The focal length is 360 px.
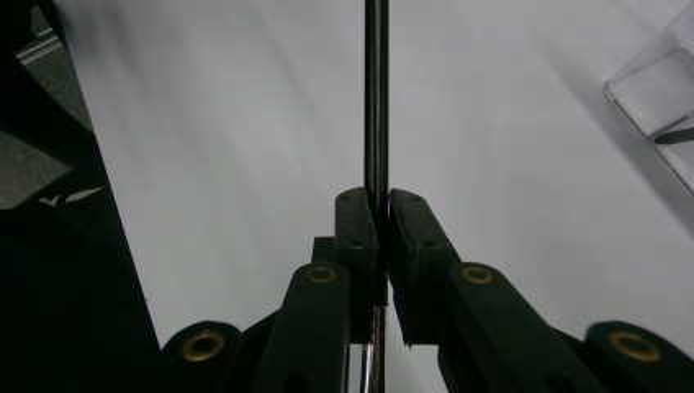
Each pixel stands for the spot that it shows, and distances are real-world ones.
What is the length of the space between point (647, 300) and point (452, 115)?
0.148m

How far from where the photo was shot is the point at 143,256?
0.230m

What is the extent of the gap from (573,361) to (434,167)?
18.0cm

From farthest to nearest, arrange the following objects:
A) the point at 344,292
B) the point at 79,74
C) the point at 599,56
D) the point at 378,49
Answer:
the point at 79,74
the point at 599,56
the point at 378,49
the point at 344,292

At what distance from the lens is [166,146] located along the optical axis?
9.77 inches

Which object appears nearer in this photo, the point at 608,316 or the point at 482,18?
the point at 608,316

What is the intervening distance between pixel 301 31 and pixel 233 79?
0.061m

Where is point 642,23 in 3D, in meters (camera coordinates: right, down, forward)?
(0.192, -0.112, 0.229)

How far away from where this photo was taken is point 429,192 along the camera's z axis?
0.718 feet

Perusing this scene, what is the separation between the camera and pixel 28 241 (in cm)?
27.3

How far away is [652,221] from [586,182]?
1.55 inches

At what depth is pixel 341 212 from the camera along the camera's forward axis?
0.085 meters

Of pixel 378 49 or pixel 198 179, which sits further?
pixel 198 179

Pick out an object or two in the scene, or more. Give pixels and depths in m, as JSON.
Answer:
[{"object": "thin black rod", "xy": [375, 97], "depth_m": 0.087}]

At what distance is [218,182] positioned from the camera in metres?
0.237

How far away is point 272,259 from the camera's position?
0.720 feet

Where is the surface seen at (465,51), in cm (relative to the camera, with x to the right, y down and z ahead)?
(8.1, -9.8, 24.0)

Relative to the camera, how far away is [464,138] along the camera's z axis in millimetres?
225
